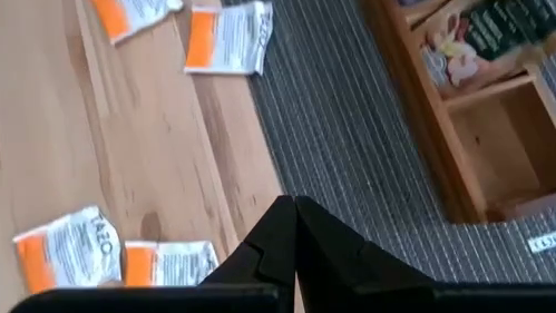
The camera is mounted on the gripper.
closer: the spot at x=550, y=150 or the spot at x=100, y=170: the spot at x=550, y=150
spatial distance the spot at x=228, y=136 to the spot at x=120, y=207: 10.7 cm
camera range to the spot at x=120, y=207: 29.3 cm
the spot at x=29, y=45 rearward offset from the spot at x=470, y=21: 6.3 cm
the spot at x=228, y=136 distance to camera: 30.2 cm
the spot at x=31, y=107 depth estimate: 31.3 cm
